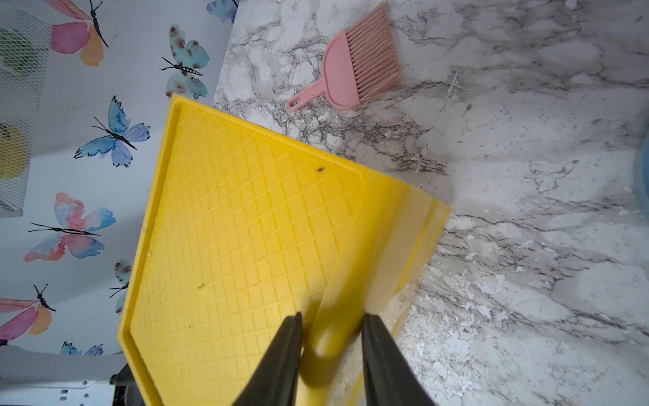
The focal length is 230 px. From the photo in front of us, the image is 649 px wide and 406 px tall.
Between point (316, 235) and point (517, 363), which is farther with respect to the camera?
point (517, 363)

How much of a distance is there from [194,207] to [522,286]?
0.304 m

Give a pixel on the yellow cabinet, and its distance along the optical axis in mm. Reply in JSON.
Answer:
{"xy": [246, 228], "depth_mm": 123}

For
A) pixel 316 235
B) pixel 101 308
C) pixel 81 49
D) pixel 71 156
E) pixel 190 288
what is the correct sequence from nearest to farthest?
pixel 316 235
pixel 190 288
pixel 81 49
pixel 71 156
pixel 101 308

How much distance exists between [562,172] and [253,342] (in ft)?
0.976

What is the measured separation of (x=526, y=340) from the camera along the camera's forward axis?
0.732ft

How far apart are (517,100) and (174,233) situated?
13.51 inches

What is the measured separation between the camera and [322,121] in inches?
14.65

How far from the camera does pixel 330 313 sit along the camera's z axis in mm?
84

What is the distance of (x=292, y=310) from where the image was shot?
0.101 meters

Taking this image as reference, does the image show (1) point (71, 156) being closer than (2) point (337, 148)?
No

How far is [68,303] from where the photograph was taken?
523 millimetres

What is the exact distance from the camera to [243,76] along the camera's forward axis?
49.2 centimetres

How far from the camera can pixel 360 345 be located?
0.304 feet

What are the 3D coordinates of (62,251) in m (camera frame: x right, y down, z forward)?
(-0.571, 0.100, 0.491)

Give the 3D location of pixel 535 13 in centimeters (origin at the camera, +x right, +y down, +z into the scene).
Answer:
(21.8, -18.3, 23.6)

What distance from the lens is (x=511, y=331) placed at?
0.229 metres

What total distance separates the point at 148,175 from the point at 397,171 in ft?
1.970
